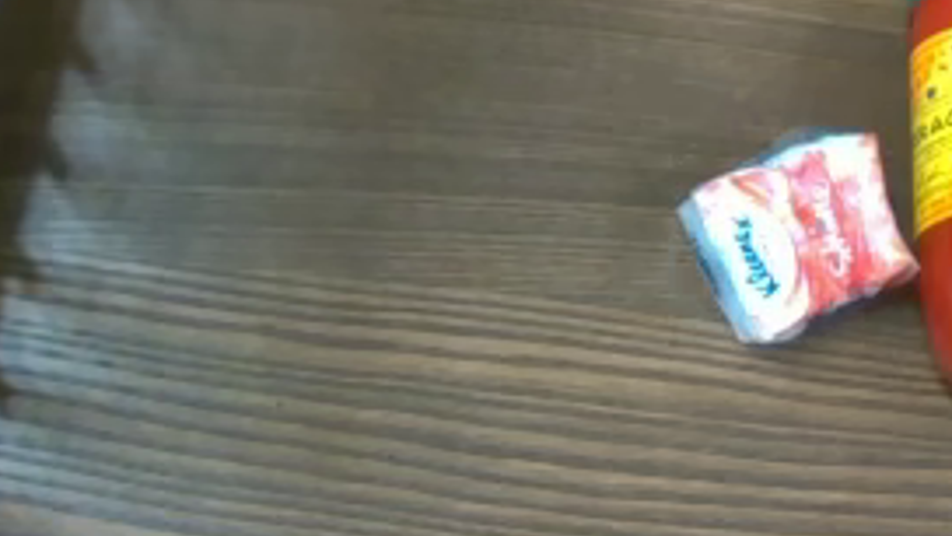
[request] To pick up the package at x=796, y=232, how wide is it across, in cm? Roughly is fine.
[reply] 7 cm.
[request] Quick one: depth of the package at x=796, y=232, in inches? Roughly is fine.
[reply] 15 in.
